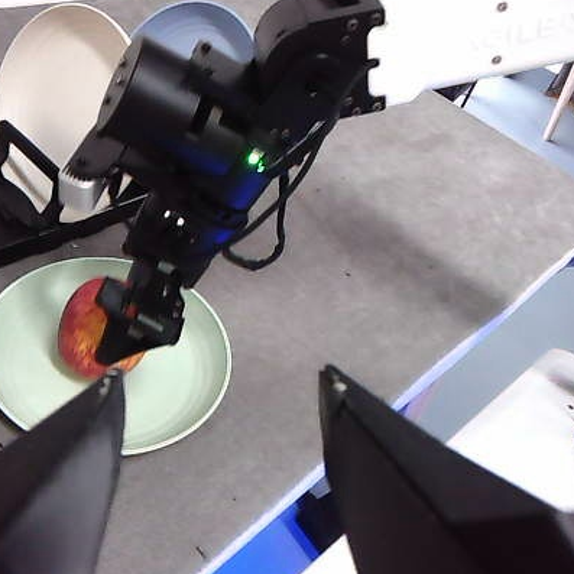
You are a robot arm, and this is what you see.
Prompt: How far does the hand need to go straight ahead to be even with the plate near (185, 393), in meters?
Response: 0.344 meters along the approach axis.

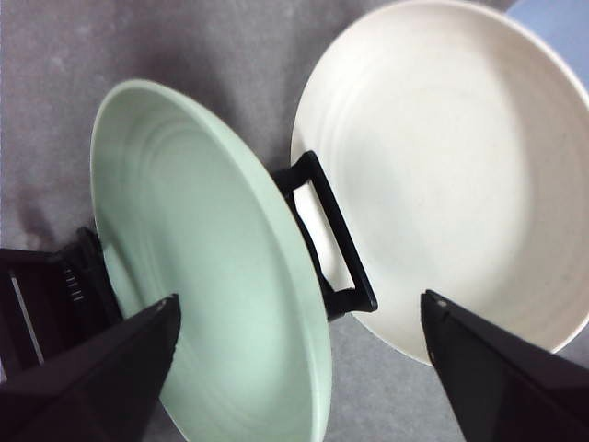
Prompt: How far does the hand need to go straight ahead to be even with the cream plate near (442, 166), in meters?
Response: 0.126 meters along the approach axis.

